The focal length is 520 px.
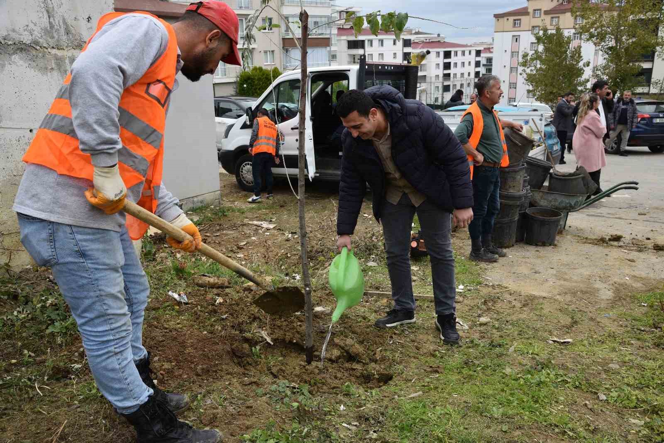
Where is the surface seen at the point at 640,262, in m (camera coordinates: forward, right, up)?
(5.75, 3.40, -0.46)

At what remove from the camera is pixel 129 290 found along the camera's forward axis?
254 cm

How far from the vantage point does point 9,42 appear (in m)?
4.39

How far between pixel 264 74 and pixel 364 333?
26.9 m

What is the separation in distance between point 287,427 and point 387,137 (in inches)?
73.7

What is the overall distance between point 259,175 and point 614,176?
759 centimetres

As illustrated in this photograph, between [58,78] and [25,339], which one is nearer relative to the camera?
[25,339]

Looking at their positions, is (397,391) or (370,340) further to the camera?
(370,340)

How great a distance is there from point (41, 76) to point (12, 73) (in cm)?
25

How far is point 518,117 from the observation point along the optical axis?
33.7 feet

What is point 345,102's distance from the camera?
10.3 ft

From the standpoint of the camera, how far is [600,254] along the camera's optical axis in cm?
608

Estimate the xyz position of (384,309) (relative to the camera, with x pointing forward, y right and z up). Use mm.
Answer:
(4383, 438, -738)

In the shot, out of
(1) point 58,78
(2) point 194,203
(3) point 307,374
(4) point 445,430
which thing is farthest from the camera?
(2) point 194,203

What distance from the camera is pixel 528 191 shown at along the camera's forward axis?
6.45 meters

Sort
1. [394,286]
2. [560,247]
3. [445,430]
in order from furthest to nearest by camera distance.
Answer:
1. [560,247]
2. [394,286]
3. [445,430]

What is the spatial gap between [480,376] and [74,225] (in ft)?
8.26

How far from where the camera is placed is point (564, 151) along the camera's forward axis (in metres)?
14.4

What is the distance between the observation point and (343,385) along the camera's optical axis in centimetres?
320

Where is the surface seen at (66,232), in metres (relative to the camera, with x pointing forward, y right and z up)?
(2.04, -1.04, -0.04)

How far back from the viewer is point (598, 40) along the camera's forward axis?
951 inches

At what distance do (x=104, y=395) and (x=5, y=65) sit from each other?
11.4 feet

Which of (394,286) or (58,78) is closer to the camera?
(394,286)
